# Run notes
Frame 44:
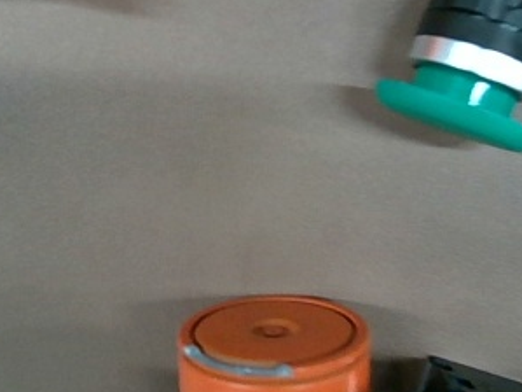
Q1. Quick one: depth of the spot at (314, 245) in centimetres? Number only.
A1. 18.0

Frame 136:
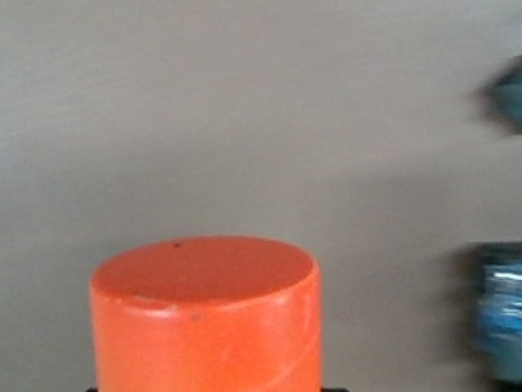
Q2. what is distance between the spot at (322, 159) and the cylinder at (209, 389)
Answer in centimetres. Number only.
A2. 12.0

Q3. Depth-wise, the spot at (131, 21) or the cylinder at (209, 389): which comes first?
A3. cylinder at (209, 389)

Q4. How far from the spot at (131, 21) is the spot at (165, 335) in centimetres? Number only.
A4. 13.3

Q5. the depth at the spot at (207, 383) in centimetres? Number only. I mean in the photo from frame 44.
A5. 14.5

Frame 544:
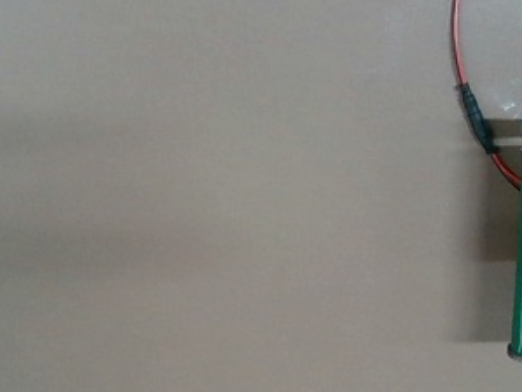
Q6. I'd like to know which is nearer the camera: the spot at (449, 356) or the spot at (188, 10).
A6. spot at (188, 10)

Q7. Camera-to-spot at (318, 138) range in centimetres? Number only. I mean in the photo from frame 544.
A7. 53.2

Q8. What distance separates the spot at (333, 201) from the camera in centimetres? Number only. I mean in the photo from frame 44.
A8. 17.7

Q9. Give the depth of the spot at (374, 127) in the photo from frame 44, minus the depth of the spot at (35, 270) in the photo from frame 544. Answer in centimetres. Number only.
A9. -38.6

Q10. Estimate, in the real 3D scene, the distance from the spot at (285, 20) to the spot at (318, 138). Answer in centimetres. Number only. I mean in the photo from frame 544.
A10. 9.5

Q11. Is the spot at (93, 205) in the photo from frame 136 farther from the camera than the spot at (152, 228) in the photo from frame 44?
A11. yes

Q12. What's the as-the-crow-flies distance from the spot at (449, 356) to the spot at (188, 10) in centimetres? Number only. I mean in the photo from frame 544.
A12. 35.9

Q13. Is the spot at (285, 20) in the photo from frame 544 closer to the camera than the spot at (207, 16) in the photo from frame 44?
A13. no

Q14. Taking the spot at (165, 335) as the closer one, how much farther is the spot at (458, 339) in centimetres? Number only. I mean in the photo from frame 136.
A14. 11.8

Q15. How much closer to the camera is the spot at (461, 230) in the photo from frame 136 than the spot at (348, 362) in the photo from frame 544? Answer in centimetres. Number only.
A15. 34.7

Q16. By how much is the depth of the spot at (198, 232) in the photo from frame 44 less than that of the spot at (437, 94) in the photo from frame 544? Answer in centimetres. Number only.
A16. 34.2

